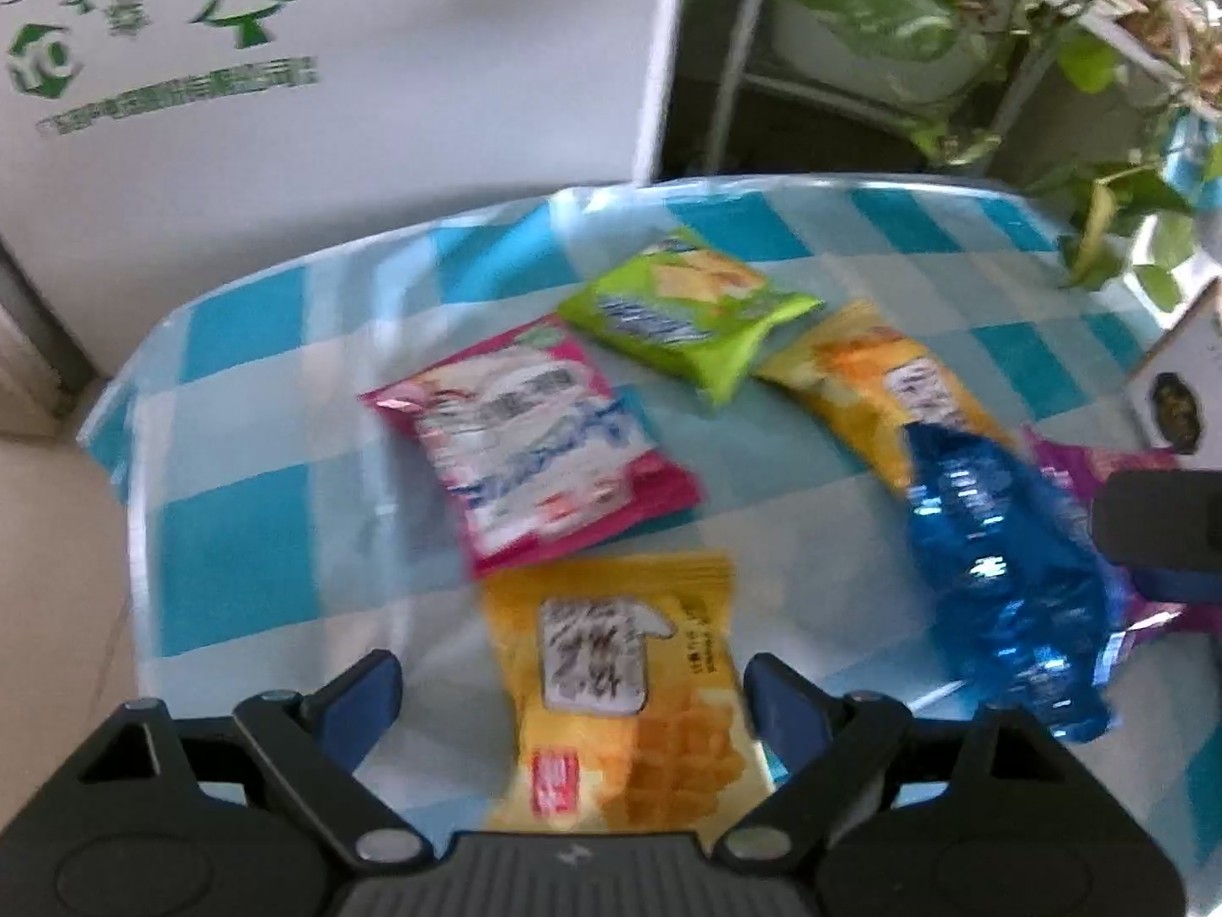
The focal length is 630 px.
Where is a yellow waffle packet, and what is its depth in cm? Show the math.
Pixel: (624, 689)
Edges: (515, 703), (742, 698)
Apparent size = √((742 - 515)² + (703 - 698)²) = 227 px
Real size ≈ 5.0 cm
Distance = focal length × real size / apparent size = 630 × 5.0 / 227 = 13.9 cm
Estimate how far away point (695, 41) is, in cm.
40.2
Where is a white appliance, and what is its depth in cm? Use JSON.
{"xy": [379, 57], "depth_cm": 21.1}
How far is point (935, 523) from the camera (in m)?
0.141
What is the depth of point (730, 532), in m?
0.180
